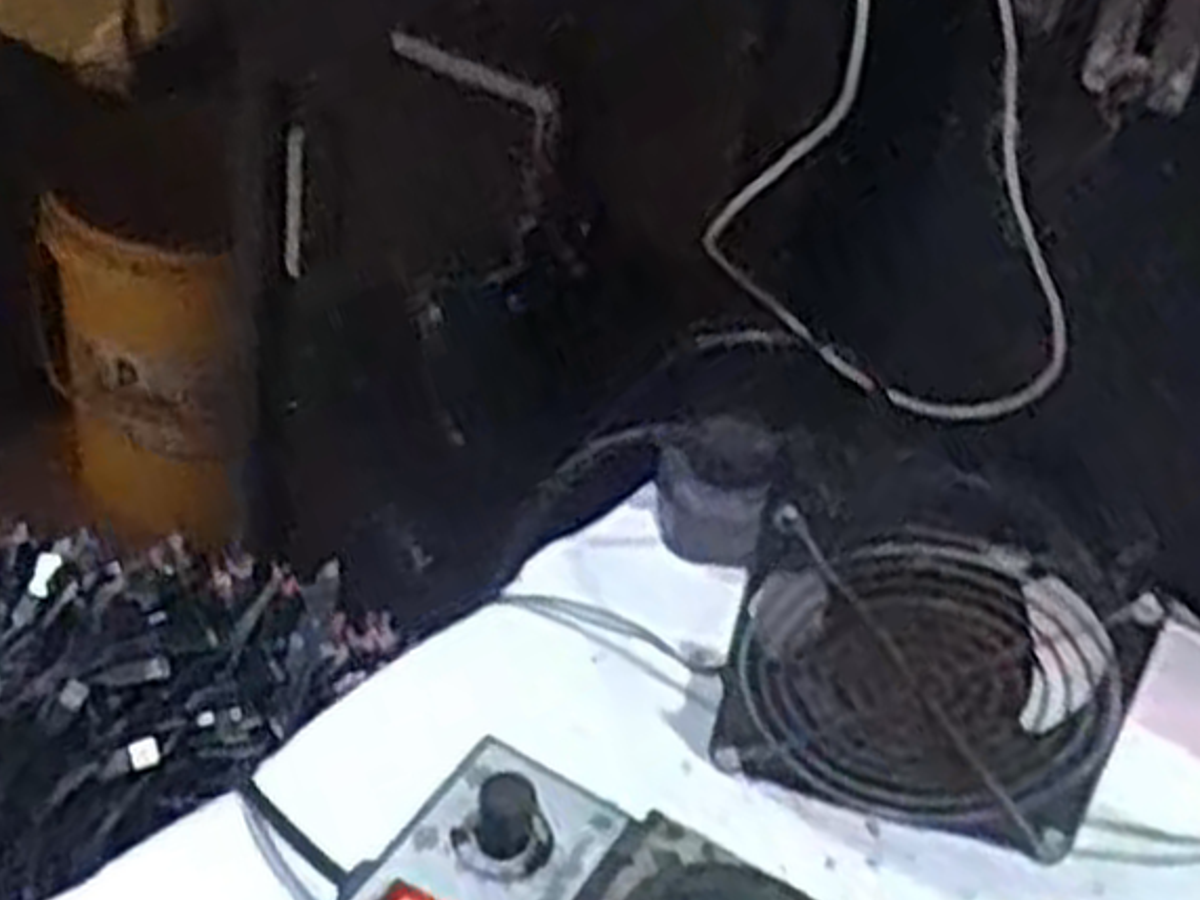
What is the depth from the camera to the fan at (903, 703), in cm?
53.1
